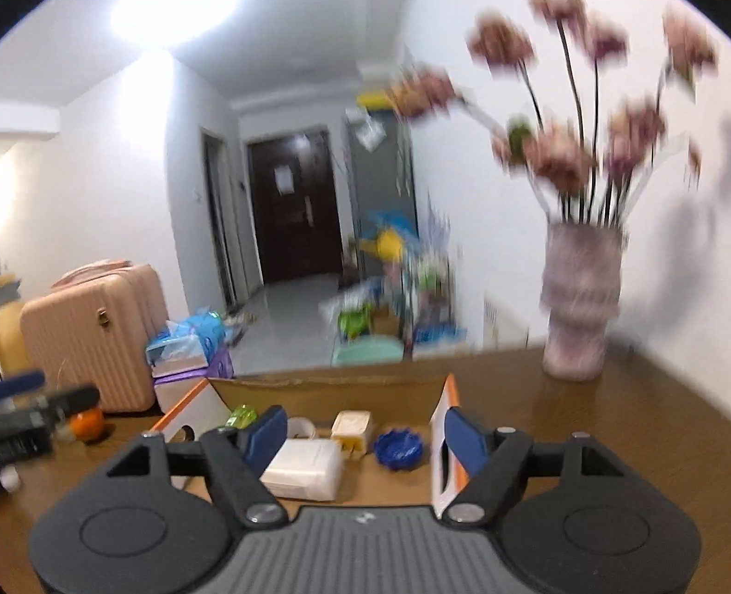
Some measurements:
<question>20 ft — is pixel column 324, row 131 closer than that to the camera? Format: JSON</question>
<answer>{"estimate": true}</answer>
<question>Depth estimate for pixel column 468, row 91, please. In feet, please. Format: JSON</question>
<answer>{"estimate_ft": 4.1}</answer>
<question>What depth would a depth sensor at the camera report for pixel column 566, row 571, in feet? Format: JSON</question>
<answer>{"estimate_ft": 0.1}</answer>
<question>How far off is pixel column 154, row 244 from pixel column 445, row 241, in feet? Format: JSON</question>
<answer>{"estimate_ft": 7.4}</answer>
